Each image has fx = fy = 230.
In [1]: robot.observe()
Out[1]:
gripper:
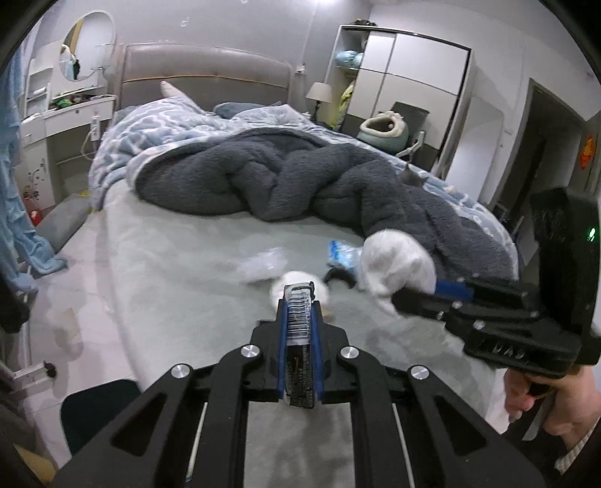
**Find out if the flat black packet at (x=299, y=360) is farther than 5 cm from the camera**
Yes

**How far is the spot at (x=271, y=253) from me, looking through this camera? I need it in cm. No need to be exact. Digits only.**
27

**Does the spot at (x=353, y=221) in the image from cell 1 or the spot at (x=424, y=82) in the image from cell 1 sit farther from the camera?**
spot at (x=424, y=82) in the image from cell 1

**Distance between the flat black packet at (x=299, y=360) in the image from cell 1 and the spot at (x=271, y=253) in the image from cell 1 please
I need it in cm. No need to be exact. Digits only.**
18

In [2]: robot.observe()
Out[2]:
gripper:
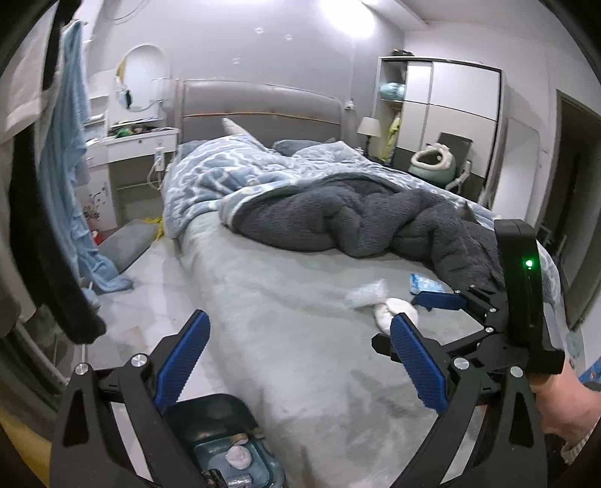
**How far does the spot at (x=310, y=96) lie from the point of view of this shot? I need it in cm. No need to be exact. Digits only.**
177

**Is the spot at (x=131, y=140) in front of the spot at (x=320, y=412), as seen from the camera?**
No

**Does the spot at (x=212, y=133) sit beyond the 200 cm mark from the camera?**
No

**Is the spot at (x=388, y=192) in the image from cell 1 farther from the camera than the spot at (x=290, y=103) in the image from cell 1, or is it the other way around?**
spot at (x=290, y=103) in the image from cell 1

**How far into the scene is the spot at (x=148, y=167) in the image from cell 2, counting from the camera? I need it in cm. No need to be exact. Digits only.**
136

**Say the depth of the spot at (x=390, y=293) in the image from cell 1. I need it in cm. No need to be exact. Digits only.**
15

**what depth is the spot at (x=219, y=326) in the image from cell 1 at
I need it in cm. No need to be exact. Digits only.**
24

